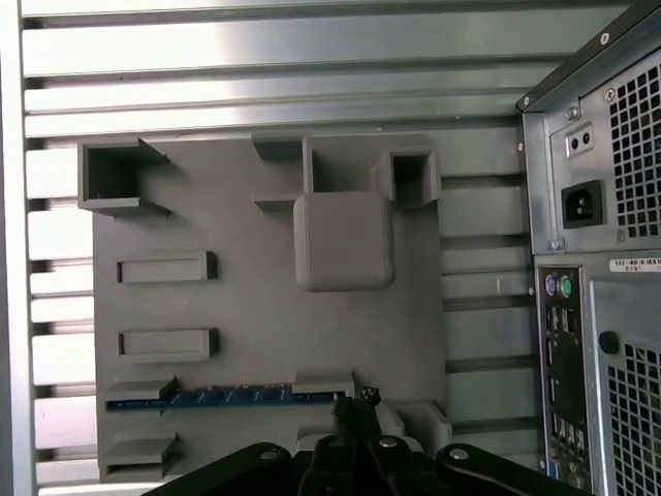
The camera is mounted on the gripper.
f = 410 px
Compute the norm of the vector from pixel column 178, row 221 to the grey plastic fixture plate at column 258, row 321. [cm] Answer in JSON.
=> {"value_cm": 8.0}
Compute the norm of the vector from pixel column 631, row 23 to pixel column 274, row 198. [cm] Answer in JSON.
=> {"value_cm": 17.5}
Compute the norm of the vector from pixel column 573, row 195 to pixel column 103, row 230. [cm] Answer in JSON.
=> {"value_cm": 28.1}
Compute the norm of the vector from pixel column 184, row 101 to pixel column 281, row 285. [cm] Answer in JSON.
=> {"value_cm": 13.4}
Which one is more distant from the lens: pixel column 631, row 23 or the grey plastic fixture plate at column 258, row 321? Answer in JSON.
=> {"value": "grey plastic fixture plate at column 258, row 321"}
